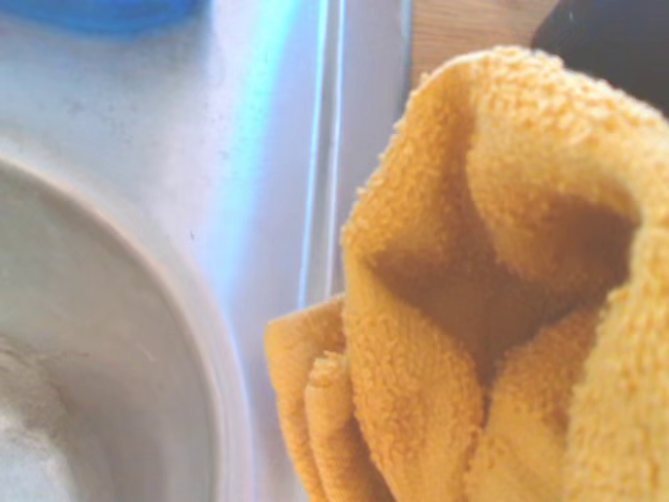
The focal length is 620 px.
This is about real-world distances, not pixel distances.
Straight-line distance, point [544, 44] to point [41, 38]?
roughly 157 mm
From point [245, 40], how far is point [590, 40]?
roughly 107 mm
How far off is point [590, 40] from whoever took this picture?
roughly 198 mm
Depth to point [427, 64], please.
roughly 203 mm
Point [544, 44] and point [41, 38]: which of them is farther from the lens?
point [544, 44]
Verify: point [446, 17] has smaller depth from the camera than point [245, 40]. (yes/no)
no
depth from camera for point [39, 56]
roughly 169 mm
